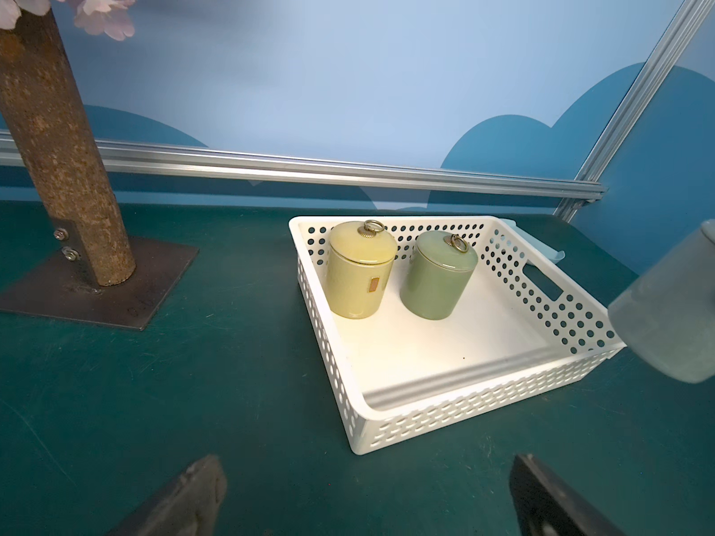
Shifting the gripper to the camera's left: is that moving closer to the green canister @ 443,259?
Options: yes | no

no

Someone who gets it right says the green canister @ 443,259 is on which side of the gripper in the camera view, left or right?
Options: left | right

right

